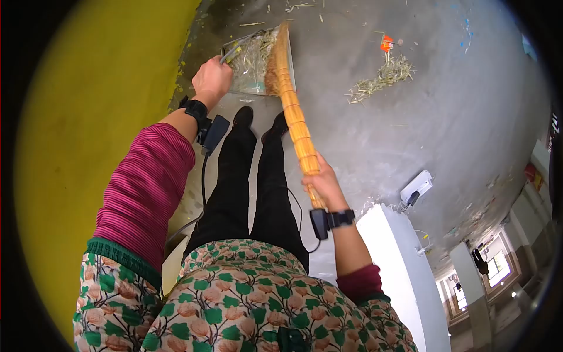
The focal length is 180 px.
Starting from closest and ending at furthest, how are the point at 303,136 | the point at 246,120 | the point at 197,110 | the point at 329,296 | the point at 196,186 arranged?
the point at 329,296 < the point at 197,110 < the point at 303,136 < the point at 246,120 < the point at 196,186

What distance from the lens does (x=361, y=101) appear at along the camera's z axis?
0.832 m

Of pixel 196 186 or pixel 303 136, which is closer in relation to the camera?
pixel 303 136

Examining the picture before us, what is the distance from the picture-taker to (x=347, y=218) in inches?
13.74

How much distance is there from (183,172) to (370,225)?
1.324 m

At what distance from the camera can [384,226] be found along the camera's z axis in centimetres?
110.5

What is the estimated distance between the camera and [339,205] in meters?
0.370

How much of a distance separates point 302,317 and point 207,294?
0.323ft

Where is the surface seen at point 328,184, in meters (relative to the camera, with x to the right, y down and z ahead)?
(0.086, 0.010, 0.386)

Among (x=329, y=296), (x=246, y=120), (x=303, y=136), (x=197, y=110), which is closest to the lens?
(x=329, y=296)

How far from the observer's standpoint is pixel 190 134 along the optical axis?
227 millimetres

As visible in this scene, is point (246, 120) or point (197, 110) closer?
point (197, 110)

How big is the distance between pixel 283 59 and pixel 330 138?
578 millimetres

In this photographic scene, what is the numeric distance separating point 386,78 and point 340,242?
0.854 metres

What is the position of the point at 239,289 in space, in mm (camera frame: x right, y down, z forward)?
(-52, 116, 161)

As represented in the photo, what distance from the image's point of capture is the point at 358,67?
0.709 metres

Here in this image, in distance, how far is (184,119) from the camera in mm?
218

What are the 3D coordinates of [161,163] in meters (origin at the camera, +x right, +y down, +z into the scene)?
(-0.140, -0.018, 0.162)

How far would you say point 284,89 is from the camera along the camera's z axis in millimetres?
480

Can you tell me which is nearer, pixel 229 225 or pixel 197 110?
pixel 197 110

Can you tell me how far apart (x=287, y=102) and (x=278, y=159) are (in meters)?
0.356

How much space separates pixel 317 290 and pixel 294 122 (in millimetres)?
393

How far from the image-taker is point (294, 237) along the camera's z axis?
0.547m
